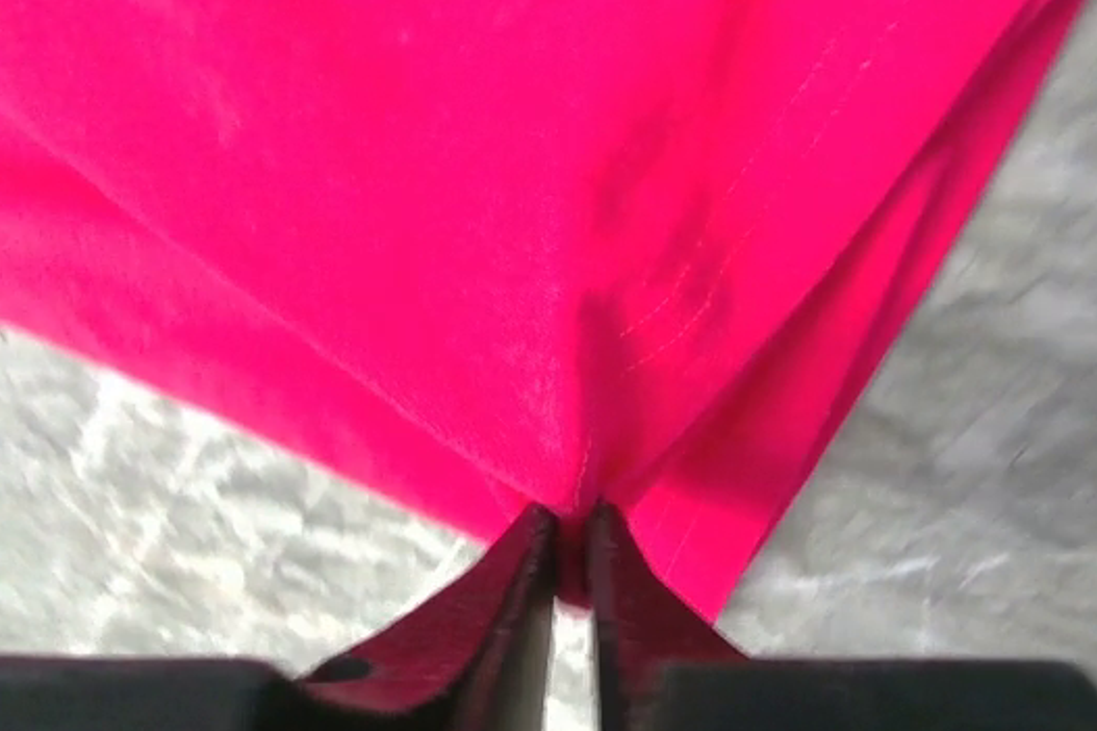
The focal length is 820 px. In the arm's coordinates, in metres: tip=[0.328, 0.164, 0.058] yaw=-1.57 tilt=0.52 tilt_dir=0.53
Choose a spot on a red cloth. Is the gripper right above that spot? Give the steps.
Red cloth: pixel (504, 217)
Where the gripper would land: (579, 506)
Gap right in the image ≈ -0.026 m
Gap up in the image ≈ 0.046 m
Image right, in the arm's axes = (cos(yaw), sin(yaw)) = (cos(-1.57), sin(-1.57)) = (0.001, -1.000)
Image up, in the arm's axes = (-sin(yaw), cos(yaw)) = (1.000, 0.001)
Move = gap right × image right + gap up × image up = -0.026 × (0.001, -1.000) + 0.046 × (1.000, 0.001) = (0.046, 0.026) m
Target = tip + move = (0.328, 0.164) + (0.046, 0.026) = (0.374, 0.190) m
Distance to move = √(0.046² + 0.026²) = 0.053 m
Lined up (within 0.02 m)? 0.053 ≥ 0.02, so no
